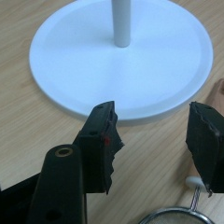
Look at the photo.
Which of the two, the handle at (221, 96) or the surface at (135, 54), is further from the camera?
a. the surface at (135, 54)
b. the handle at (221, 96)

a

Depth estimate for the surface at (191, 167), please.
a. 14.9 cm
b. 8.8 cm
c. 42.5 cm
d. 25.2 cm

a

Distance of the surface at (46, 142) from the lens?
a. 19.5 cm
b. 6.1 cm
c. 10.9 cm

a

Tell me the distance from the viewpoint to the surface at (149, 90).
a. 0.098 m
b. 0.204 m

b

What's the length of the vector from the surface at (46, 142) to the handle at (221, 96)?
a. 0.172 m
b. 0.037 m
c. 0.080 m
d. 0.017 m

a

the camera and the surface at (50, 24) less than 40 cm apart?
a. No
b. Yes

b

